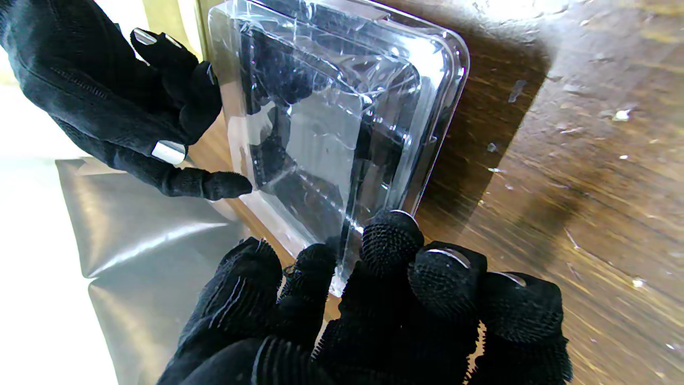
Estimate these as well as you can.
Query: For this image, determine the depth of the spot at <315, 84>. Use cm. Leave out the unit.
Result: 15.3
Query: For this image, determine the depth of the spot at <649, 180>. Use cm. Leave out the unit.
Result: 8.6
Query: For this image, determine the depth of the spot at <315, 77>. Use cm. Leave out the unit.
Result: 15.0
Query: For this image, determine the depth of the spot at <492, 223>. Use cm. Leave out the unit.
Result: 13.0
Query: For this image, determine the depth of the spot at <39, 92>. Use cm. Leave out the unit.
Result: 13.3
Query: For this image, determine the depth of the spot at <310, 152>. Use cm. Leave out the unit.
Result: 18.4
